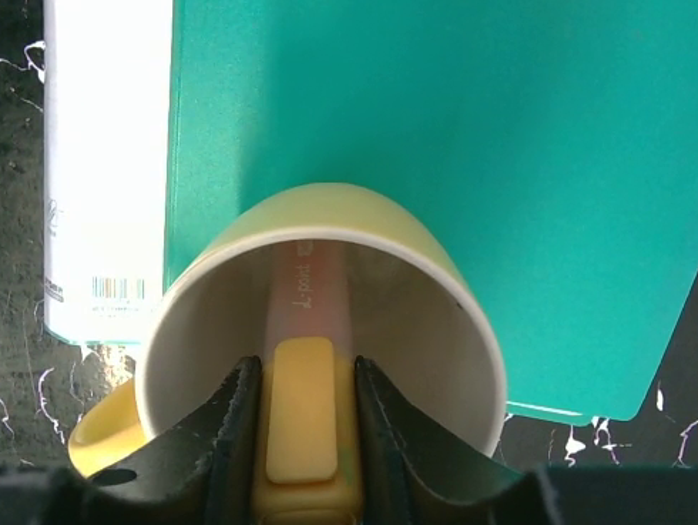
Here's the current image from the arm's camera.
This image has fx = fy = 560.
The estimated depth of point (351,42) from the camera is 19 cm.
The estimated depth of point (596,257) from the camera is 21 cm.
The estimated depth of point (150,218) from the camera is 21 cm.
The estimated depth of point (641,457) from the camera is 25 cm.
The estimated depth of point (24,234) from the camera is 22 cm.
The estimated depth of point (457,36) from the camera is 19 cm.
